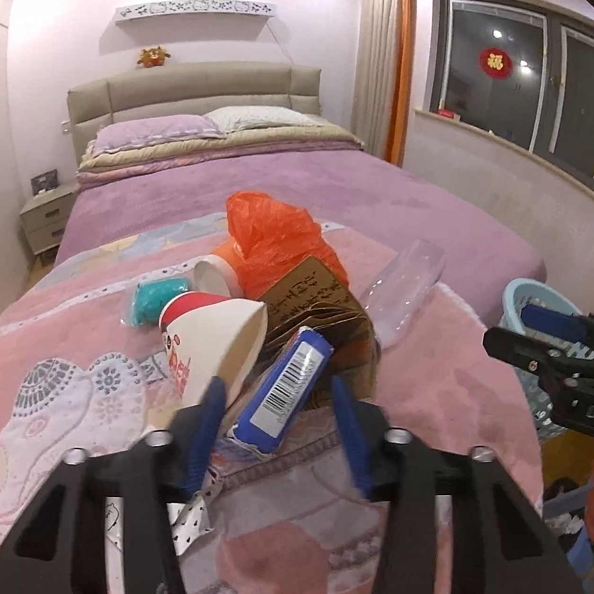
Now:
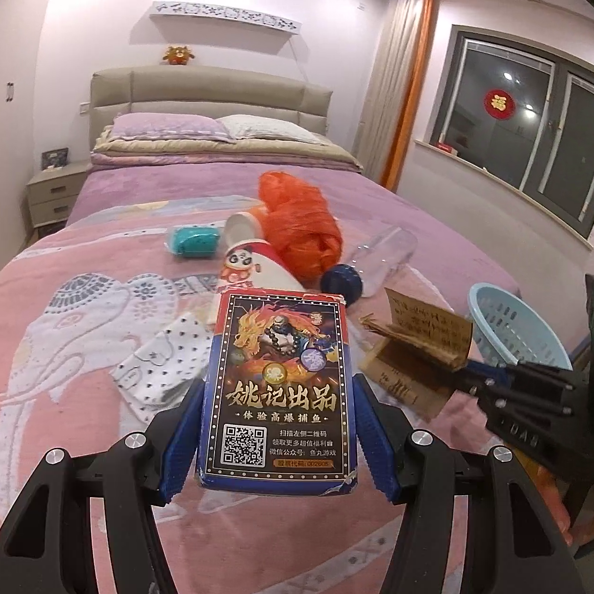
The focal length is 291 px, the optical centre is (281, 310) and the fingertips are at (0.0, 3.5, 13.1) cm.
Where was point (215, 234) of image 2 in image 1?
[182, 287]
